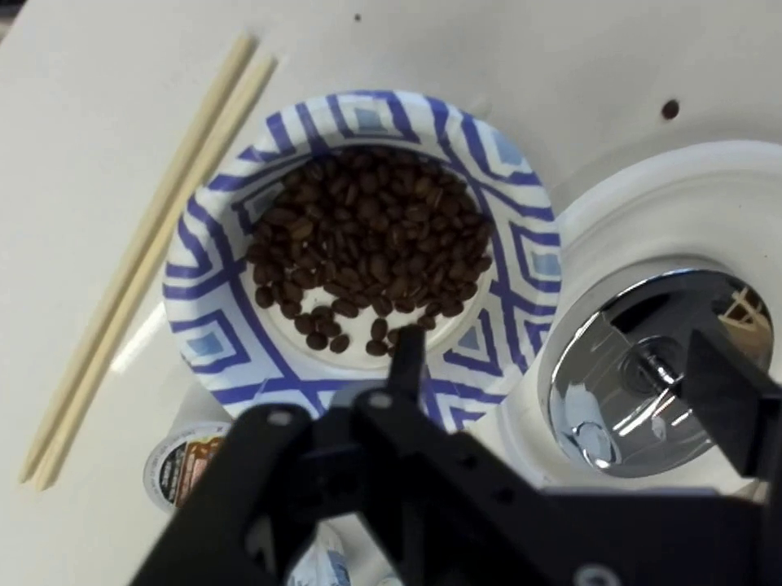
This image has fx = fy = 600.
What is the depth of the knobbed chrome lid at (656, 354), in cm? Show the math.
True size ~ 12.6 cm
Edge pixels: (581, 460), (719, 267)
Apparent size = sqrt((719 - 581)**2 + (460 - 267)**2) = 237 px
Depth = focal length * true size / apparent size = 600 * 12.6 / 237 = 31.9 cm
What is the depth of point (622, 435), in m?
0.331
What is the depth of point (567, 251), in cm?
27.4
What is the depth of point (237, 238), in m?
0.225
